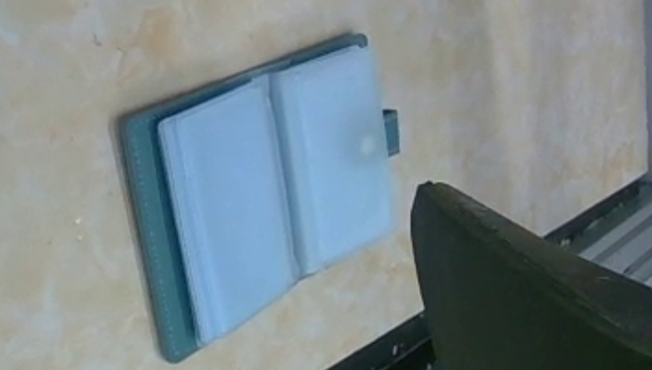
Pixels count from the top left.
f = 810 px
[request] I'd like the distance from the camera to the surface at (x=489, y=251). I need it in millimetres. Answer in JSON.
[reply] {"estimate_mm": 119}
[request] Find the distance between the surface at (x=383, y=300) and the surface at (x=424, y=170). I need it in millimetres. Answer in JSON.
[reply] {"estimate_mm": 78}
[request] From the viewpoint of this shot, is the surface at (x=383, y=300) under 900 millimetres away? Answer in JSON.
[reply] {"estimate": true}
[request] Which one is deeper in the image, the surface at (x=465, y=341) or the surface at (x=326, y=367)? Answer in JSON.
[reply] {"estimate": "surface at (x=326, y=367)"}
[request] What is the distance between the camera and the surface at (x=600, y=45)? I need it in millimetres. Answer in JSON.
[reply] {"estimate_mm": 671}
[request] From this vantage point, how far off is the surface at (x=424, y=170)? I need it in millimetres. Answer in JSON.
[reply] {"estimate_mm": 478}
